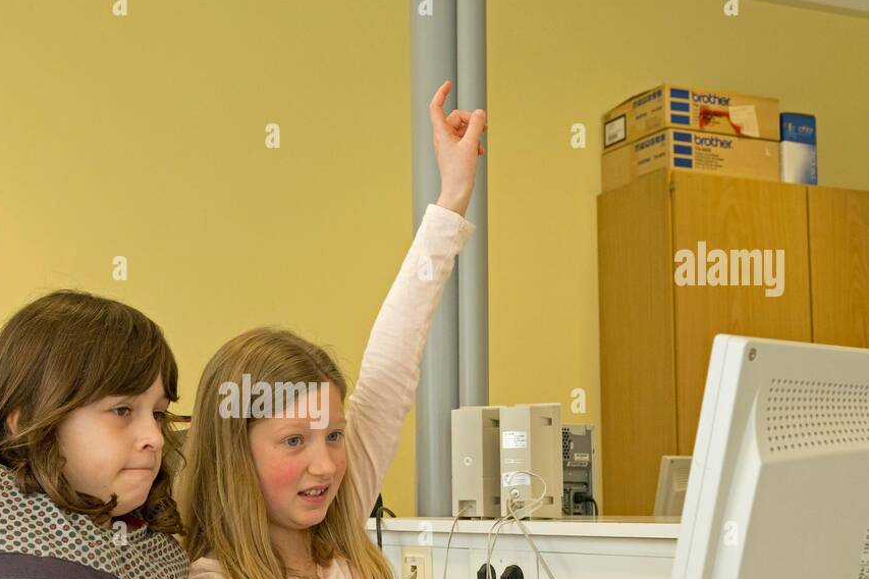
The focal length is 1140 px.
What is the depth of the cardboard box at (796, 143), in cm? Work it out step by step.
Edges: (798, 112), (799, 184)
Actual span ≈ 26.9 cm
Span in the image = sqrt((799 - 798)^2 + (184 - 112)^2) = 72 px
Distance from the camera = focal length * actual span / span in the image = 1140 * 26.9 / 72 = 425.9 cm
